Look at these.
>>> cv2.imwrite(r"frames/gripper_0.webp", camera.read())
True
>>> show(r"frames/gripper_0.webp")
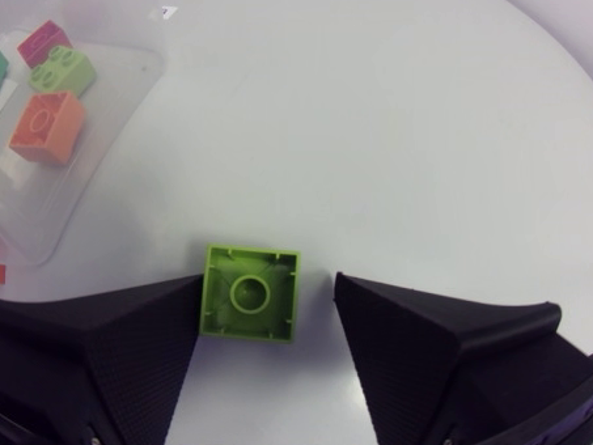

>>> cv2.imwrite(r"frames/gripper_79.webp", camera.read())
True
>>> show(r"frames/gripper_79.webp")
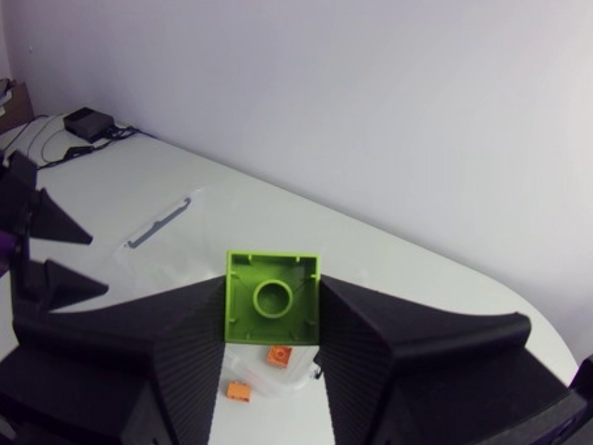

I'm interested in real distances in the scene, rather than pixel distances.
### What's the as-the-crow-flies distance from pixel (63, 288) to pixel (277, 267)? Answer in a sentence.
The distance of pixel (63, 288) from pixel (277, 267) is about 21.1 cm.

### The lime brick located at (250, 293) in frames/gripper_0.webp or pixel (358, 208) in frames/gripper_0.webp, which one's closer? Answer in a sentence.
Of pixel (358, 208) in frames/gripper_0.webp and the lime brick located at (250, 293) in frames/gripper_0.webp, the shallower in depth is the lime brick located at (250, 293) in frames/gripper_0.webp.

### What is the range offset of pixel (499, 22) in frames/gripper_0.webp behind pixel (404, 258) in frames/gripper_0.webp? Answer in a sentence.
How much farther pixel (499, 22) in frames/gripper_0.webp is than pixel (404, 258) in frames/gripper_0.webp from the camera: 7.4 cm.

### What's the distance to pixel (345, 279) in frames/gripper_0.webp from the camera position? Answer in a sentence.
The distance from the camera to pixel (345, 279) in frames/gripper_0.webp is 10.8 cm.

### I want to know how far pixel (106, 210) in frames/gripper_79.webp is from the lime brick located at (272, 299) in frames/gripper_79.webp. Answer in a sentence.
Pixel (106, 210) in frames/gripper_79.webp and the lime brick located at (272, 299) in frames/gripper_79.webp are 68.1 cm apart.

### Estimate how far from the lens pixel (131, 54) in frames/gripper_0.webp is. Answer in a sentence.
The camera is separated from pixel (131, 54) in frames/gripper_0.webp by 13.9 cm.

